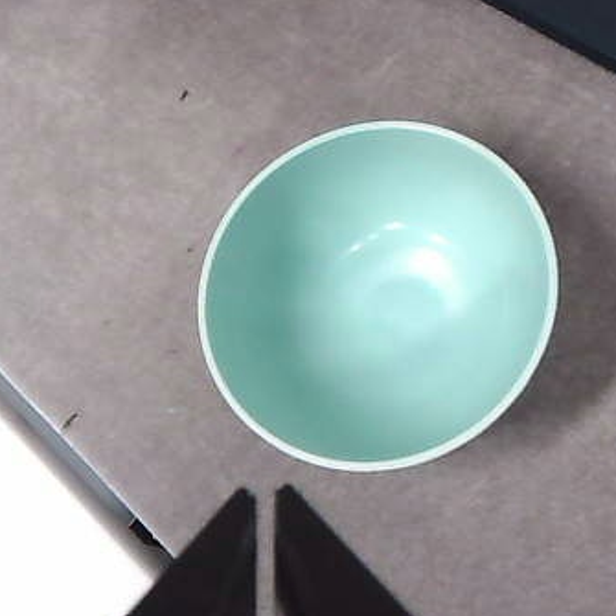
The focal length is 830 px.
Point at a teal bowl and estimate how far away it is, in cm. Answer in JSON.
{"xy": [379, 291], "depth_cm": 32.6}
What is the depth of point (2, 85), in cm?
42.6
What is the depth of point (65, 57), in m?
0.42
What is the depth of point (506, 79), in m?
0.33
